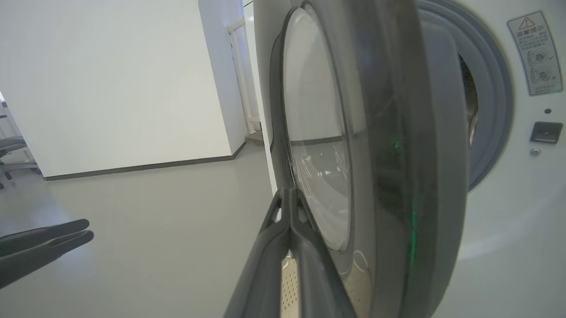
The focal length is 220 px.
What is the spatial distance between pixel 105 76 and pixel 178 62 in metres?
0.50

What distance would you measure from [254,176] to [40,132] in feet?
5.24

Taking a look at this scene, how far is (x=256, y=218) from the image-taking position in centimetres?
87.2

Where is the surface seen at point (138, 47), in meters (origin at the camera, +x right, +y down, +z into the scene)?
(-0.908, -0.700, 1.340)

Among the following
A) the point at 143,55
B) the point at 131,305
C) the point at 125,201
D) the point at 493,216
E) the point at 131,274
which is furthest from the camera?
the point at 143,55

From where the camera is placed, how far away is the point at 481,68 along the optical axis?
0.20 metres

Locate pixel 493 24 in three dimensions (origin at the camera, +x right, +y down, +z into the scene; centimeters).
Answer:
(19.3, -12.2, 18.7)

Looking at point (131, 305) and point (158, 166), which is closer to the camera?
point (131, 305)

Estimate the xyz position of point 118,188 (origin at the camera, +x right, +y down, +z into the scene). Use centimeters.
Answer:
(-102.0, 19.5, 133.2)

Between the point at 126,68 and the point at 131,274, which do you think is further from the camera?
the point at 126,68

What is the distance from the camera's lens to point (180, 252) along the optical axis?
738 millimetres

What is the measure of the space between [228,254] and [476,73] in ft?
2.40

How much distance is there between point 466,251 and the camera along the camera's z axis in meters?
0.26

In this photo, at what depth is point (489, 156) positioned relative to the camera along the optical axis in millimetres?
223

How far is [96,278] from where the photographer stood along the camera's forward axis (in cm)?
66.1

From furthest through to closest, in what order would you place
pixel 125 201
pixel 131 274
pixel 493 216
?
pixel 125 201, pixel 131 274, pixel 493 216

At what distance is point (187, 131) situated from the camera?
5.062ft

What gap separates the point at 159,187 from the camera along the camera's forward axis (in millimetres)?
1299

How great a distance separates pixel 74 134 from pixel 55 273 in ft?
3.97

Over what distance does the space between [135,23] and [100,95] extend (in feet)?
1.74

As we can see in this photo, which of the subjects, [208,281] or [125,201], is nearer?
[208,281]

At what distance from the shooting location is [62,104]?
1423 millimetres

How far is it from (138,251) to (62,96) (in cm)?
138.3
